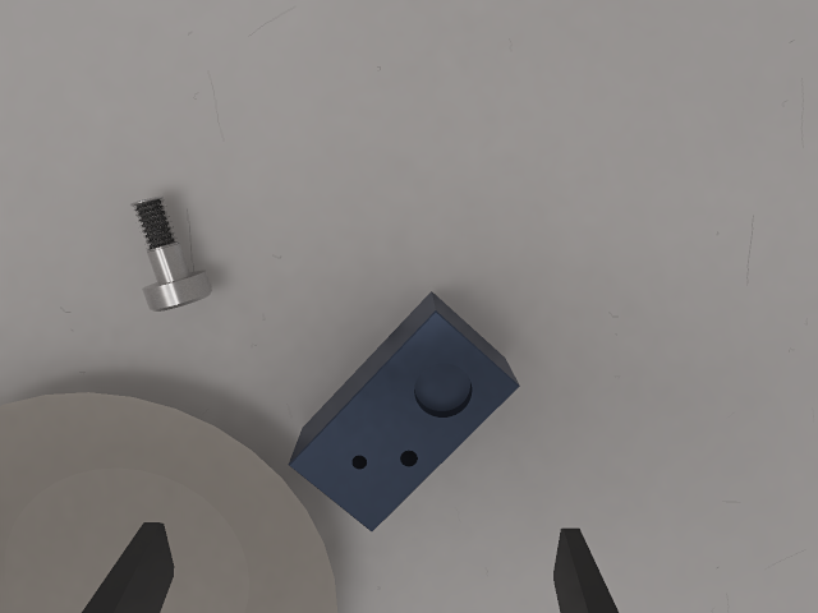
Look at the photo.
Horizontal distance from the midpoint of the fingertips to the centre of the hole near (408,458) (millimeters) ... 22
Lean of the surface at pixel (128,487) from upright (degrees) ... 90
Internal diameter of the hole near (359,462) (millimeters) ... 5
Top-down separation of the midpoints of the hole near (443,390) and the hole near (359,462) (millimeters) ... 40
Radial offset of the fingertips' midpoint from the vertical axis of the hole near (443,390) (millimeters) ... 23
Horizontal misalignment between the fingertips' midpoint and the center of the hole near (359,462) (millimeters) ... 22
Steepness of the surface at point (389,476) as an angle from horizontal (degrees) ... 0
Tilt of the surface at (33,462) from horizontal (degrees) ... 25
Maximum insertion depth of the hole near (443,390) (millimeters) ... 6
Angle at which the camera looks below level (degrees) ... 77
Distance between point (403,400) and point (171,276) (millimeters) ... 92
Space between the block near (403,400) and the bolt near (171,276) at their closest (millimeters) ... 60
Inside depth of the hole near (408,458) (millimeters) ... 12
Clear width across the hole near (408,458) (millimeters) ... 6
